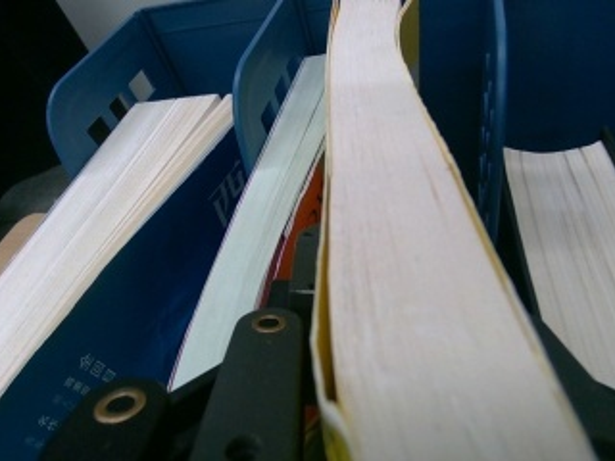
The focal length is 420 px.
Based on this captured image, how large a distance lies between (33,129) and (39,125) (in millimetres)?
29

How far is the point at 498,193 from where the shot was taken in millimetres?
127

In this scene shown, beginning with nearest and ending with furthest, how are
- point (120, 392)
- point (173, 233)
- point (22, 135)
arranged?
1. point (120, 392)
2. point (173, 233)
3. point (22, 135)

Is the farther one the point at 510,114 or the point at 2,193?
the point at 2,193

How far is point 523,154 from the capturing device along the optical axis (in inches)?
6.61

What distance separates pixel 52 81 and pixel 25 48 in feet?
0.370

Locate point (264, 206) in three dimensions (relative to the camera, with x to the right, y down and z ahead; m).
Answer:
(-0.014, -0.008, 0.136)

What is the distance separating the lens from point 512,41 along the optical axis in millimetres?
175

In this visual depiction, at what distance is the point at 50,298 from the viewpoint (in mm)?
134

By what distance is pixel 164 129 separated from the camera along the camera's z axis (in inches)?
7.29

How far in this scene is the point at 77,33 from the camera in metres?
1.378

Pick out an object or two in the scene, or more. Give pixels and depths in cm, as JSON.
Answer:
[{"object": "blue book", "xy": [116, 317], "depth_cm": 14.6}, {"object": "white-paged book", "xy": [260, 231], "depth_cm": 12.9}]

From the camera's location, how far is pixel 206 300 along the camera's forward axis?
11.6 centimetres

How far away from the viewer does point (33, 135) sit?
5.010ft

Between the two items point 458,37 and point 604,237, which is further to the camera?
point 458,37

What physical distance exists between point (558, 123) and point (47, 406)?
23.8 cm

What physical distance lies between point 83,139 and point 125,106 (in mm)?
31

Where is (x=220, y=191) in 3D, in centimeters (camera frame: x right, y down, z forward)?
(-3.7, -1.7, 18.1)
